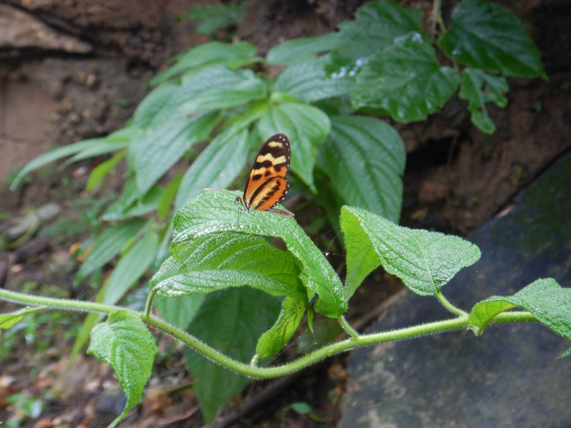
open gripper how much for the butterfly at (269,177)?

The butterfly at (269,177) measures 0.020 metres across.

Work out whether the green leaf at (265,225) or the butterfly at (269,177) is the more distant one.

For the green leaf at (265,225) versus the butterfly at (269,177), the deeper object is the butterfly.

The butterfly at (269,177): how long?

The estimate for the length of the butterfly at (269,177) is 0.040 metres.

